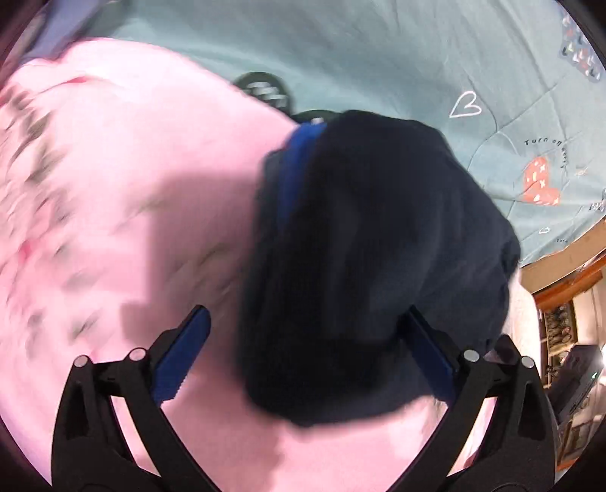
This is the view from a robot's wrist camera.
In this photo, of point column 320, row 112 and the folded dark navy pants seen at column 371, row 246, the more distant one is point column 320, row 112.
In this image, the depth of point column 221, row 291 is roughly 141 mm.
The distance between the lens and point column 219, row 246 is 149 mm.
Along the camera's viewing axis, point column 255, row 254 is 157 mm out.
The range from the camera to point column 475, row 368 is 55 mm.
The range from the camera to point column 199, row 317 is 99 mm.
